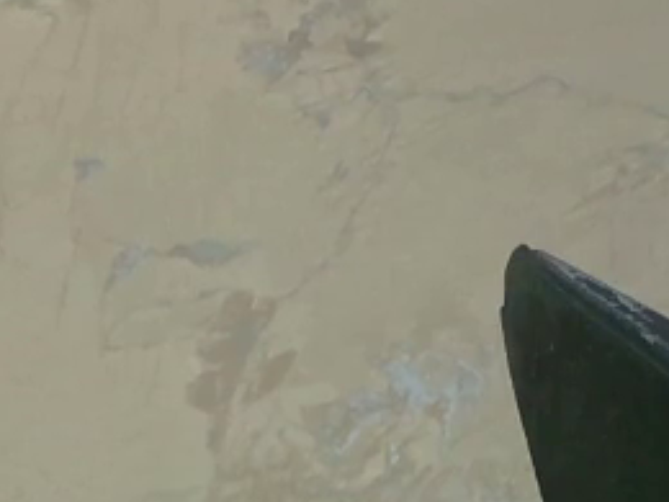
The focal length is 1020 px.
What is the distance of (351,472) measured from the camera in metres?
0.393

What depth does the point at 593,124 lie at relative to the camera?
0.466 meters

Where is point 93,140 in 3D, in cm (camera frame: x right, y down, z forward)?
(-12.8, -5.8, 52.4)

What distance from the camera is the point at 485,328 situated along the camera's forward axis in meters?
0.418

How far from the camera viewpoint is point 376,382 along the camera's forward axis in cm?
41.3

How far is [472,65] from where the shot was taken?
50.2 cm

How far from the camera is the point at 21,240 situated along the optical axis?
49.4 centimetres

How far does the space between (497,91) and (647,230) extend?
0.102m

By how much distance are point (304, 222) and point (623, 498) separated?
35.8 centimetres

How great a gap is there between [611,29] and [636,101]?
1.94 inches

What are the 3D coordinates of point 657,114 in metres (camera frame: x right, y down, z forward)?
(0.142, -0.061, 0.463)

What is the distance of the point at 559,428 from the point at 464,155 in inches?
13.66

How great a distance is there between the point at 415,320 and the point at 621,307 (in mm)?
305

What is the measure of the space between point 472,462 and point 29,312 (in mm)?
213

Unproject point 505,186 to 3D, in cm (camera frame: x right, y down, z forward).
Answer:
(7.4, -2.9, 45.6)

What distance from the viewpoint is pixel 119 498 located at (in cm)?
40.4

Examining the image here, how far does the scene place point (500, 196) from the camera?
45.3 cm

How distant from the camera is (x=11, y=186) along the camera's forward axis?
516 millimetres
